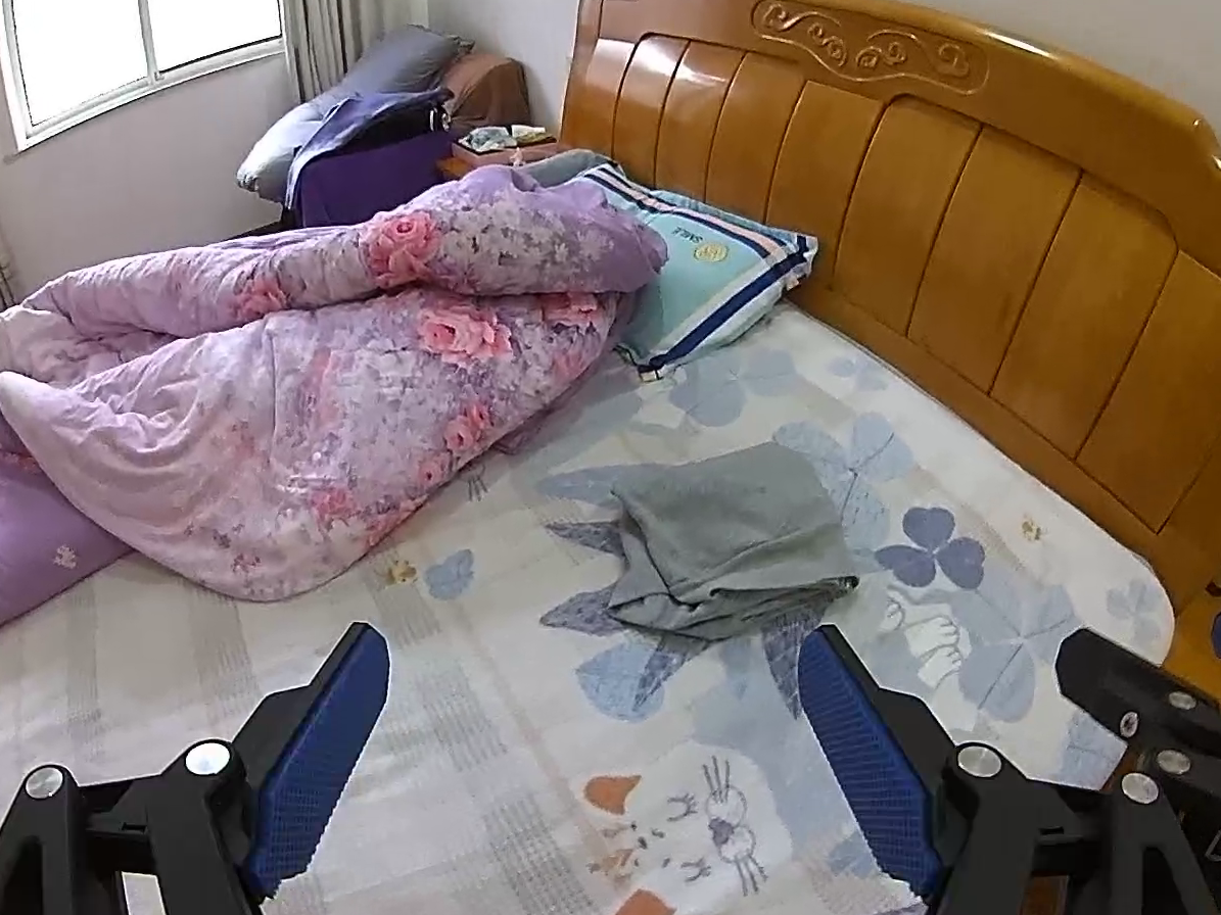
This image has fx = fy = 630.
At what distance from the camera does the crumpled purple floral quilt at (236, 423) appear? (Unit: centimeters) approx. 68.2cm
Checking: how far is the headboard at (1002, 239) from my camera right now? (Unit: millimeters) approx. 693mm
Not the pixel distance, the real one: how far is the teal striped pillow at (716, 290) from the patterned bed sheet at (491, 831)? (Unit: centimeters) approx. 83.2cm
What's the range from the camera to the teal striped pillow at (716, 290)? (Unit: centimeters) approx. 96.8cm
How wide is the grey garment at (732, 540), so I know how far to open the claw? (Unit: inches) approx. 9.7in
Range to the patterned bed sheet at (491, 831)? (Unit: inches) approx. 18.3in
